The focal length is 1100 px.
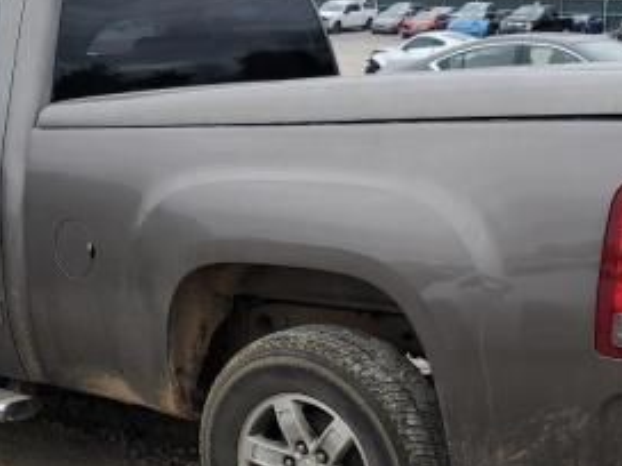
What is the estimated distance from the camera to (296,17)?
4.75 metres

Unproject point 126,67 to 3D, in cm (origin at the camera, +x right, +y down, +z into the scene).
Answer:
(-66, -59, 393)

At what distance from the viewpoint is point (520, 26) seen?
1673 inches

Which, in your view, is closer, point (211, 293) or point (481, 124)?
point (481, 124)

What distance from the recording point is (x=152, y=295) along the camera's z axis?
10.9 ft

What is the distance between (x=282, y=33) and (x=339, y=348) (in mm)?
1980

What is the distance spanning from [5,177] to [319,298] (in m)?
1.15

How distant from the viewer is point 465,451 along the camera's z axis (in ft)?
9.33

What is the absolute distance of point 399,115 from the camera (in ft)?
9.32

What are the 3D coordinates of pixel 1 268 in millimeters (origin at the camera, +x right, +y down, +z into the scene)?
(-1045, 119, 3658)

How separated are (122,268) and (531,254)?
1.32 meters

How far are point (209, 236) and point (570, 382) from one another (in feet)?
3.53

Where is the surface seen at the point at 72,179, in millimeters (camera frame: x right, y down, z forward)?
(-753, -170, 3441)

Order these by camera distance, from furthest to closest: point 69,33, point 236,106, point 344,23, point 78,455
point 344,23 → point 78,455 → point 69,33 → point 236,106

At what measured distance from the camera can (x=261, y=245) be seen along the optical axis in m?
3.04

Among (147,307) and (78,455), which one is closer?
(147,307)

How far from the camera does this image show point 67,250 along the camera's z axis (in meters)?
3.48

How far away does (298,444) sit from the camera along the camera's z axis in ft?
10.4

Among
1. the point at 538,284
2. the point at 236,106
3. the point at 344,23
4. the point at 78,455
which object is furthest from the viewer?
the point at 344,23

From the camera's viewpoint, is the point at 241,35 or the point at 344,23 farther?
the point at 344,23

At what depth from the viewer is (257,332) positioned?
356 cm

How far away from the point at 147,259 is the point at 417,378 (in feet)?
2.92

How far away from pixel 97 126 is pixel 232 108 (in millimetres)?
507
